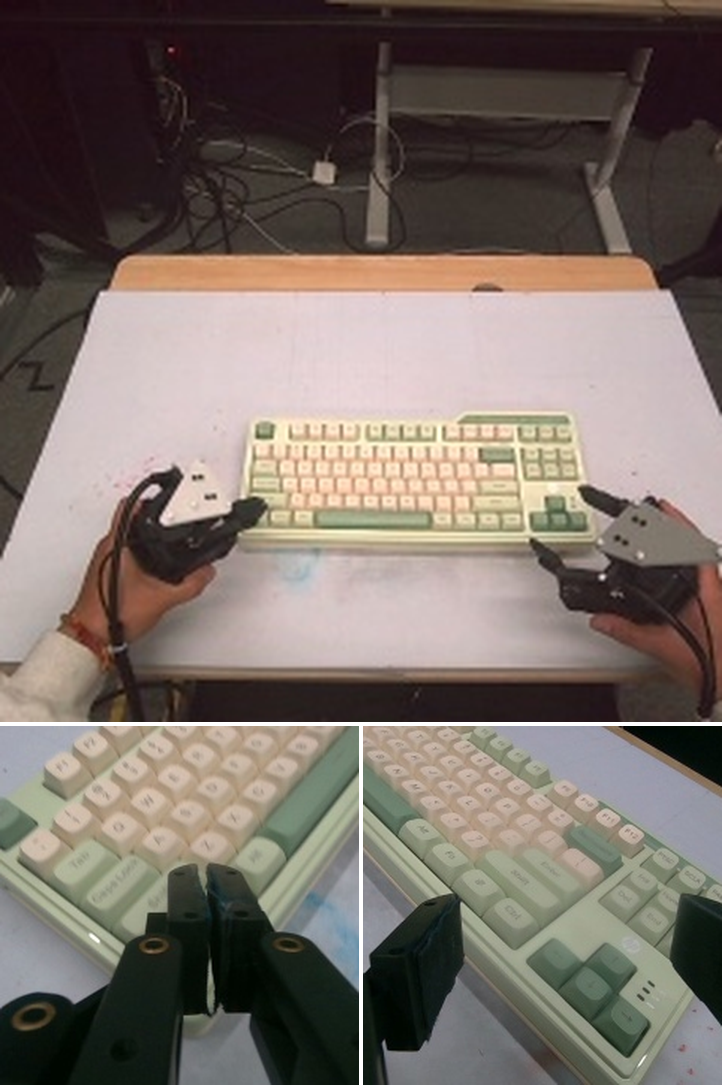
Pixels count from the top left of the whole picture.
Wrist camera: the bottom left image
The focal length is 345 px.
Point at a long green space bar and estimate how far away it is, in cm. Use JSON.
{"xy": [321, 786], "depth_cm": 15.5}
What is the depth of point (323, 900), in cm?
15.8
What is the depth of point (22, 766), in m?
0.23
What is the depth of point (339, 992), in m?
0.06
